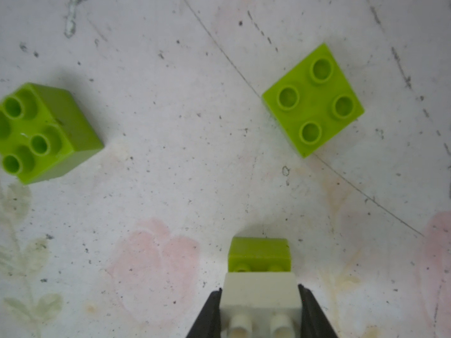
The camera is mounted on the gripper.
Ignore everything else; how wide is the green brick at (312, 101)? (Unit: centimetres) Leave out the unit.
3.2
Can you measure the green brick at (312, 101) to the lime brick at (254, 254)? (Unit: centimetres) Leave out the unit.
7.1
